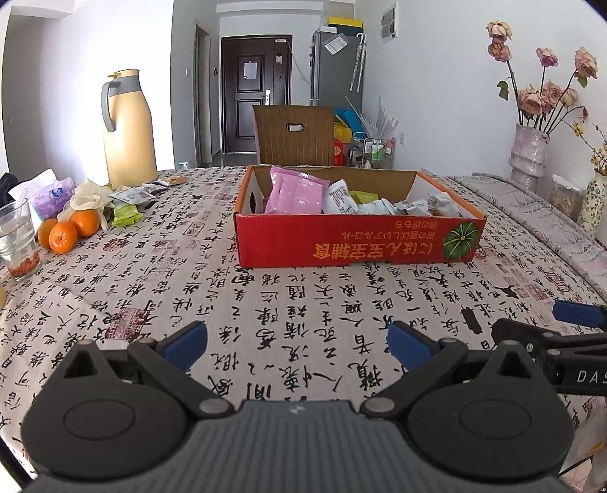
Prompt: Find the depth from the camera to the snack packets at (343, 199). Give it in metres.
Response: Roughly 0.346 metres from the viewpoint.

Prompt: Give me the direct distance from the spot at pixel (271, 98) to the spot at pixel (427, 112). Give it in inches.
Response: I'd say 136.4 inches.

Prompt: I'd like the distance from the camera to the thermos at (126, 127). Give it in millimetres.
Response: About 539 millimetres.

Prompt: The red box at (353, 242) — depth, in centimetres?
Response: Around 31.9 centimetres.

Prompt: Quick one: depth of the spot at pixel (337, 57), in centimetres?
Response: The spot at pixel (337, 57) sits about 251.9 centimetres away.

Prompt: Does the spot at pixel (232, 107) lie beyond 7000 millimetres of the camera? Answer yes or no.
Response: No

